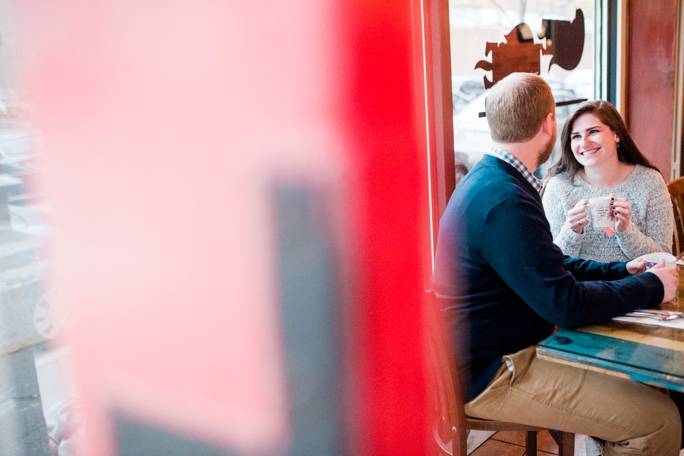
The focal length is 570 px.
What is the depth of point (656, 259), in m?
1.716
